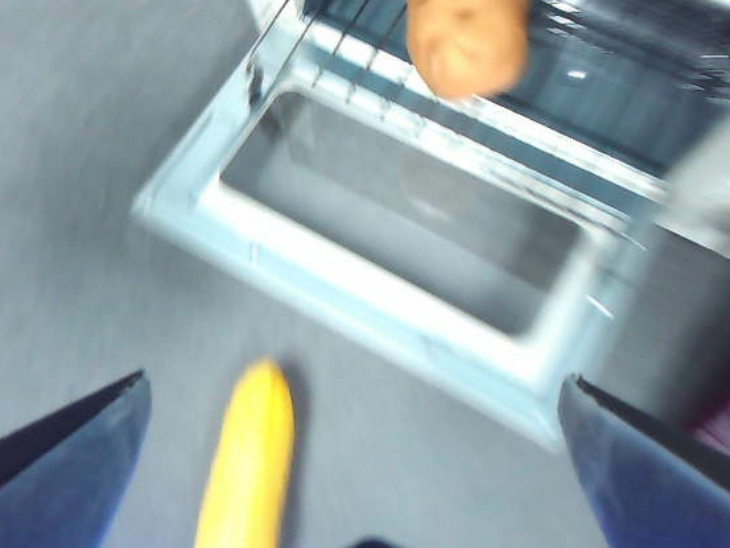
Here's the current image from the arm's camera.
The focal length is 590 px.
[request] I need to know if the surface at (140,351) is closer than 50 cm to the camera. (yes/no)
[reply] yes
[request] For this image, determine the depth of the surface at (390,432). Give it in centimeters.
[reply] Seen from the camera, the surface at (390,432) lies at a depth of 37.6 cm.
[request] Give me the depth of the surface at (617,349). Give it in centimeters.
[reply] The surface at (617,349) has a depth from the camera of 38.3 cm.
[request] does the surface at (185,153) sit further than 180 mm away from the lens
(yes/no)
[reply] yes
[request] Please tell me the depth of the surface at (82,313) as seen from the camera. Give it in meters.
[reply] From the lens, the surface at (82,313) is about 0.401 m away.
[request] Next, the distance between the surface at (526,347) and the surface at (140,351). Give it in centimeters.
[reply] In the real scene, the surface at (526,347) and the surface at (140,351) are separated by 24.6 cm, point to point.
